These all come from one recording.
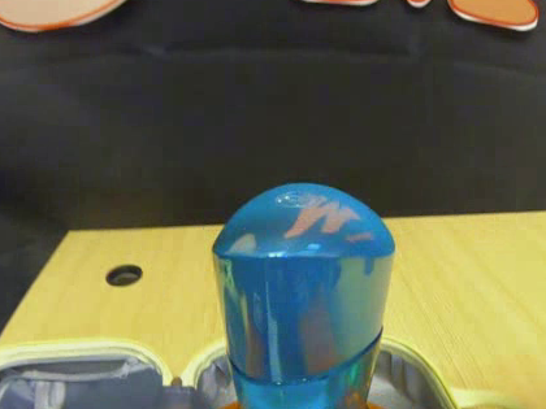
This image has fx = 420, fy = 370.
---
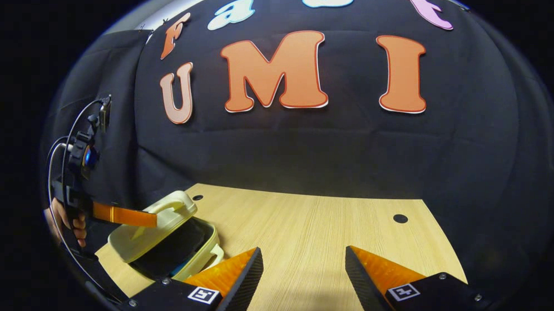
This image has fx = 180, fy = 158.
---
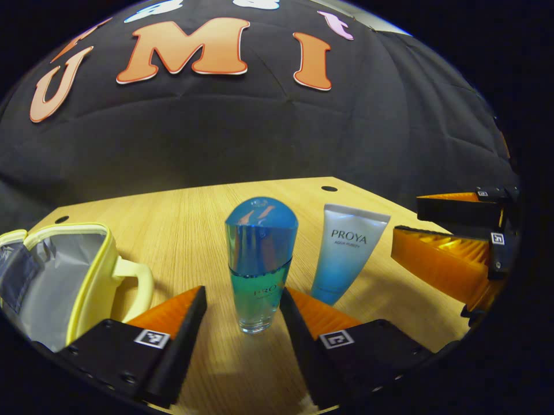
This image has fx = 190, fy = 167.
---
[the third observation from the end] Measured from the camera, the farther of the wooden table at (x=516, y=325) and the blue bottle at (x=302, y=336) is the wooden table.
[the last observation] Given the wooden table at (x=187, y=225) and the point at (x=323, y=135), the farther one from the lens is the point at (x=323, y=135).
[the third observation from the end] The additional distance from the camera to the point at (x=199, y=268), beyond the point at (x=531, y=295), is 5.3 inches.
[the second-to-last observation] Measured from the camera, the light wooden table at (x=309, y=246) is 16.3 inches away.
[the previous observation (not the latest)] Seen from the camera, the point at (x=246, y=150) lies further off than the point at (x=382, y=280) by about 23.3 inches.
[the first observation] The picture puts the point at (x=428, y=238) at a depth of 27.6 inches.
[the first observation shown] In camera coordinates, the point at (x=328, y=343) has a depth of 3.3 inches.
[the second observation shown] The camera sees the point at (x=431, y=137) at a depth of 15.6 inches.
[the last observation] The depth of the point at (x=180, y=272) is 8.1 inches.
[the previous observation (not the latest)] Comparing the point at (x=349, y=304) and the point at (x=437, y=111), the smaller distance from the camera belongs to the point at (x=349, y=304).
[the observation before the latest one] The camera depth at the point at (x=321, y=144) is 21.6 inches.
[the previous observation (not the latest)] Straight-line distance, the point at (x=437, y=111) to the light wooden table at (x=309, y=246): 23.4 inches.
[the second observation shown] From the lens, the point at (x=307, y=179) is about 24.8 inches away.
